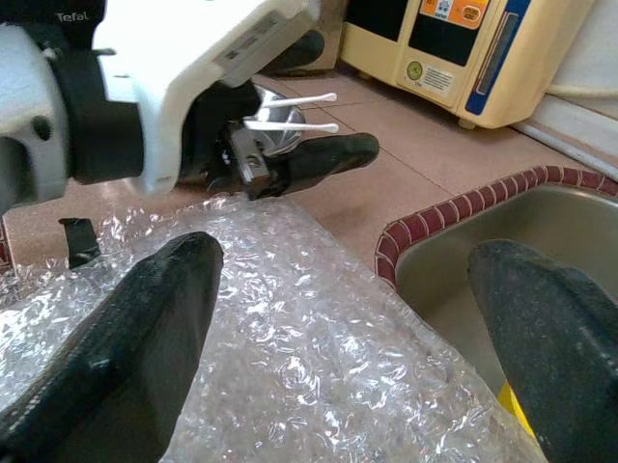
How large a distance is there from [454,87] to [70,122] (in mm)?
348

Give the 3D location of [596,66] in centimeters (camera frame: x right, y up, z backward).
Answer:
(31.1, 17.4, -41.2)

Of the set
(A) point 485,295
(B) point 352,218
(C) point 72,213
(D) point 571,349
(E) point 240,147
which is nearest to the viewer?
(D) point 571,349

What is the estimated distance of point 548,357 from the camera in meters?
0.07

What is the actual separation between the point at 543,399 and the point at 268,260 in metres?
0.10

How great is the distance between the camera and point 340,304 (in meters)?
0.14

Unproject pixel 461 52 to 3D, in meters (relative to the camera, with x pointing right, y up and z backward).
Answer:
(0.142, 0.164, -0.358)

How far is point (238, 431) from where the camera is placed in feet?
0.36

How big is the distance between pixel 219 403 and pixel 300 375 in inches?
1.00

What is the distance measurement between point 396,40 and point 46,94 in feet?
1.21

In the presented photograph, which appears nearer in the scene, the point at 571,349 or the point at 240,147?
the point at 571,349

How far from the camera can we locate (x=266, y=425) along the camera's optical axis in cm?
11.0

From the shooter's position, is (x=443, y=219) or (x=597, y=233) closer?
(x=443, y=219)

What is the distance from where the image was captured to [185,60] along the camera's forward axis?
0.390 ft

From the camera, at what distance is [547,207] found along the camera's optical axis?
0.37 m

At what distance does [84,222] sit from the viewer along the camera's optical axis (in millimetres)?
205

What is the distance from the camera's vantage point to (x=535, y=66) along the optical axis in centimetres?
34.9

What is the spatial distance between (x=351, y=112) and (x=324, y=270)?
284 mm

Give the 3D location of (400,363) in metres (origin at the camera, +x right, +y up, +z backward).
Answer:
(0.029, -0.043, -0.121)

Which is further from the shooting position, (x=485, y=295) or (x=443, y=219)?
(x=443, y=219)

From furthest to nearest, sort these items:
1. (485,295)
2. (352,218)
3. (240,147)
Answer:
(352,218) → (240,147) → (485,295)

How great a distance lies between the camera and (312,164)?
186 millimetres

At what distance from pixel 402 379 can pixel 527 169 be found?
1.044 feet
